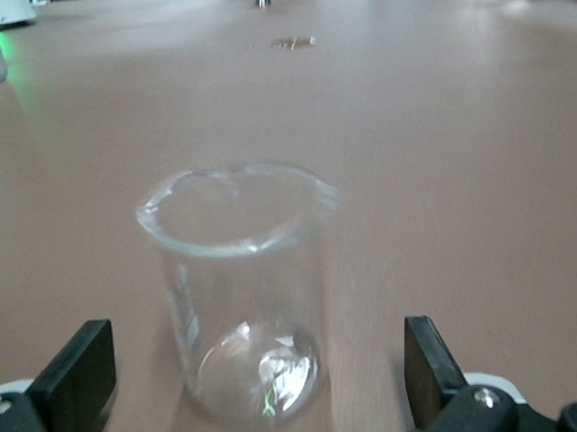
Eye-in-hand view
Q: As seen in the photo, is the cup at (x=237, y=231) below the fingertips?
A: no
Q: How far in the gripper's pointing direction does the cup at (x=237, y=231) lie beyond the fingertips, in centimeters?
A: ~6.6 cm
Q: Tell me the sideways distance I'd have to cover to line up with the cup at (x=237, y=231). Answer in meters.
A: left: 0.014 m
